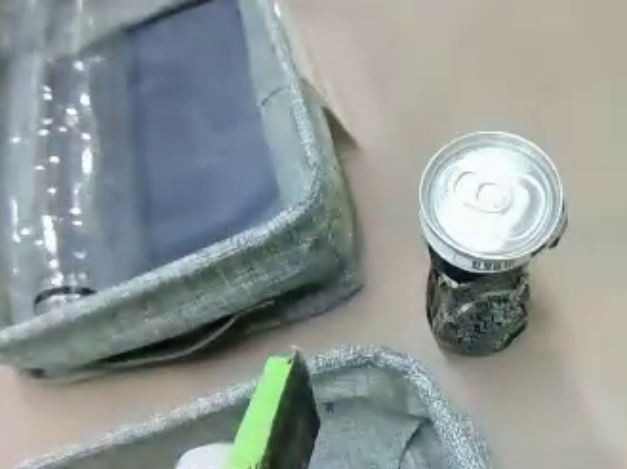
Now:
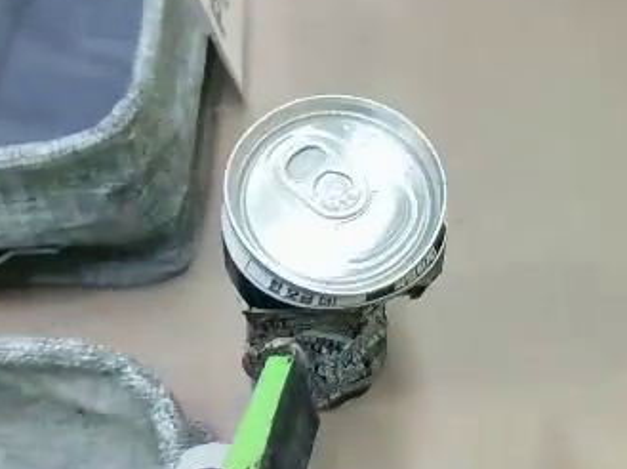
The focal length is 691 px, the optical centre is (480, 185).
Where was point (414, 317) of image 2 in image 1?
[546, 264]
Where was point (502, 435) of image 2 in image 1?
out of view
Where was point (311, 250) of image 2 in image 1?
[491, 237]
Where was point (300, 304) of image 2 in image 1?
[491, 271]
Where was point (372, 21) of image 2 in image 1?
[430, 48]
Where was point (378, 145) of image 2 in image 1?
[508, 160]
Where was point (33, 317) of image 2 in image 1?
[257, 358]
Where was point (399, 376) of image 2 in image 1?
[545, 310]
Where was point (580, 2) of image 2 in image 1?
out of view
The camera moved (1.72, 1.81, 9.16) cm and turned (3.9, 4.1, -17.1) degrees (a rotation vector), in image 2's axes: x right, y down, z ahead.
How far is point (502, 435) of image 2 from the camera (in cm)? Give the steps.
Same point in image 1: out of view, so can't triangulate
Depth ≈ 26.4 cm
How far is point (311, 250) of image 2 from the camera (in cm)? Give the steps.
Same point in image 1: (491, 237)
Lens distortion: small
With the camera's turn undone = (491, 237) rotated by (-3.9, -4.1, 17.1) degrees = (419, 278)
Shift in x = 419 - 311 = 108 px
Pixels from centre = 419 - 480 = -61 px
Depth = (focal length · move right - pixels from centre · move ahead) / shift = (691 · 1.72 - (-61) · 9.16) / 108 = (1188.52 - (-558.76)) / 108 = 1747.28 / 108 = 16.2 cm
